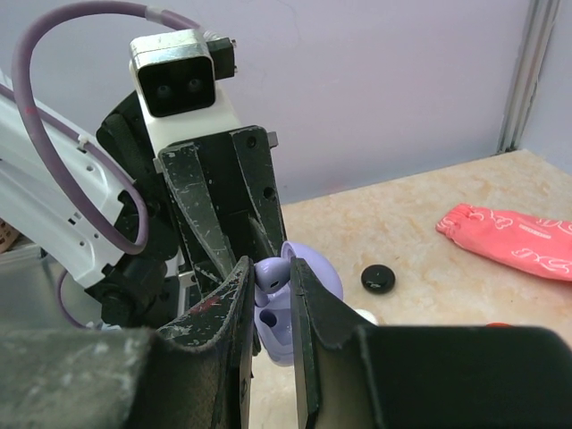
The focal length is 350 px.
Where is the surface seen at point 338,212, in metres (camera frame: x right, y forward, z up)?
(0.100, 0.671, 0.010)

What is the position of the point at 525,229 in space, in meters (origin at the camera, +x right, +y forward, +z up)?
(0.361, 0.524, -0.018)

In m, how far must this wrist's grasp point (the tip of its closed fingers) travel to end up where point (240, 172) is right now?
0.09

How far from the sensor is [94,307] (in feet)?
1.90

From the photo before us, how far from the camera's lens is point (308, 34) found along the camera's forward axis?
604 millimetres

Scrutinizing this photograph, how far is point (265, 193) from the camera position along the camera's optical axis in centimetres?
21.0

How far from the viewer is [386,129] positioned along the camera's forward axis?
0.74m

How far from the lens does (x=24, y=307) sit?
586 millimetres

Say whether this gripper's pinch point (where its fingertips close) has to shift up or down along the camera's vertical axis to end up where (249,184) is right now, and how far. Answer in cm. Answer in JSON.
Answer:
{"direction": "up", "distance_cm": 3.9}

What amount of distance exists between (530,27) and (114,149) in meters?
0.77

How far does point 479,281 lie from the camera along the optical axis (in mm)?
495

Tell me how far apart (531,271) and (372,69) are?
435 mm

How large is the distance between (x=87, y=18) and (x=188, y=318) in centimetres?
61.4

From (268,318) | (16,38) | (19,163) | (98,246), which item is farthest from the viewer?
(16,38)

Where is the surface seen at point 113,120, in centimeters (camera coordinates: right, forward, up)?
(-13.0, 26.4, 7.4)

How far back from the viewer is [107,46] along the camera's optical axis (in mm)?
553

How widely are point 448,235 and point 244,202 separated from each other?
1.465 ft

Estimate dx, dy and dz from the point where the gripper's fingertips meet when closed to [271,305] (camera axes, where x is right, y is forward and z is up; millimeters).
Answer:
(-3, 5, -18)

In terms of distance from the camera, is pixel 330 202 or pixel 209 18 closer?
pixel 209 18

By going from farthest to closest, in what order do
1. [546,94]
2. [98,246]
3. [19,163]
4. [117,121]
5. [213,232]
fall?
[546,94] → [98,246] → [19,163] → [117,121] → [213,232]

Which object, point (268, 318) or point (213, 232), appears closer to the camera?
point (268, 318)

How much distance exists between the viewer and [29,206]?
360mm

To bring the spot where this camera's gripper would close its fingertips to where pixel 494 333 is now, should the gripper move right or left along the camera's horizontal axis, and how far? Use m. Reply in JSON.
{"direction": "right", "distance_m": 0.024}

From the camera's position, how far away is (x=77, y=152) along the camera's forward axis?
0.998 ft

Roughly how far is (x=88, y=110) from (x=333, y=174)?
19.35 inches

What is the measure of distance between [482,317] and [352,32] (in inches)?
19.88

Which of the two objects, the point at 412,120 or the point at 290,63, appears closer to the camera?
the point at 290,63
